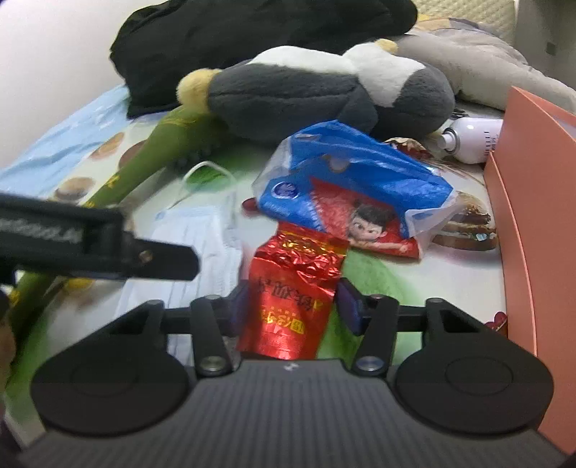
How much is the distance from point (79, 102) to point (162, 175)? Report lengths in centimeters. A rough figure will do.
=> 126cm
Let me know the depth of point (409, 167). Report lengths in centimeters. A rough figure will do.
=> 18cm
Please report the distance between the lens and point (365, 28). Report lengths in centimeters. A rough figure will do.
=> 34cm
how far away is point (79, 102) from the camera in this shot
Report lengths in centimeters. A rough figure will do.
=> 92cm
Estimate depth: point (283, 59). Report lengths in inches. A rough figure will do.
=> 9in
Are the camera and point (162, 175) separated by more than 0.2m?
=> yes
